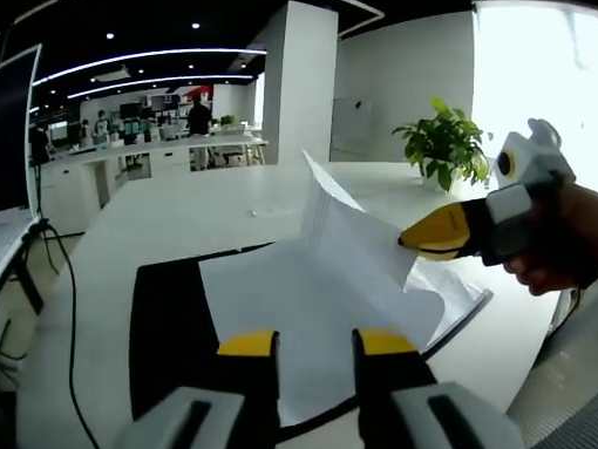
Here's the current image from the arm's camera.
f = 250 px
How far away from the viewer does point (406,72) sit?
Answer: Around 98.6 in.
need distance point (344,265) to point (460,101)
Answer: Around 105.5 in.
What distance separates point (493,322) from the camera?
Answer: Around 9.5 in.
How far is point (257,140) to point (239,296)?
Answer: Around 103.0 in.
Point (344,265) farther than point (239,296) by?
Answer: Around 2.2 in.
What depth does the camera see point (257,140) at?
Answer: Around 105.2 in.
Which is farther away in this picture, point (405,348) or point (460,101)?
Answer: Point (460,101).
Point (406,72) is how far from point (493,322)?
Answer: Around 128.7 in.
